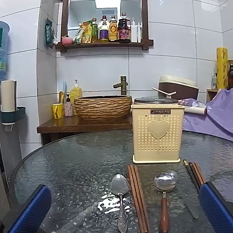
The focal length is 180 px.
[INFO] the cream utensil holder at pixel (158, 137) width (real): 13.1 cm
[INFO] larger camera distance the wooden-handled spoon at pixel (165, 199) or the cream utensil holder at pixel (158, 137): the cream utensil holder
